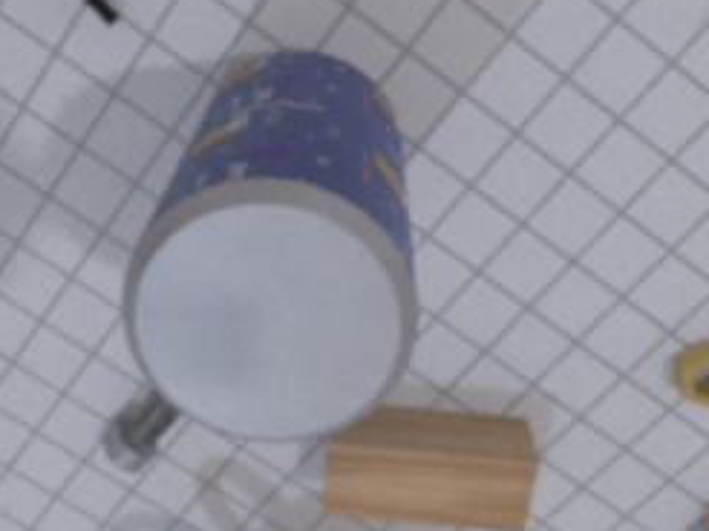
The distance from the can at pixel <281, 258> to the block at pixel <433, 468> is 16.1 cm.
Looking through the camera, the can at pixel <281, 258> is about 20.6 cm away.
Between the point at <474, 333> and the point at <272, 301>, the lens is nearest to the point at <272, 301>.
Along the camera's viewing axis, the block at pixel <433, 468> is 34.4 cm out.
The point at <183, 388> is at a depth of 22.0 cm.
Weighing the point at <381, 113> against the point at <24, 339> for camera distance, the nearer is the point at <381, 113>.
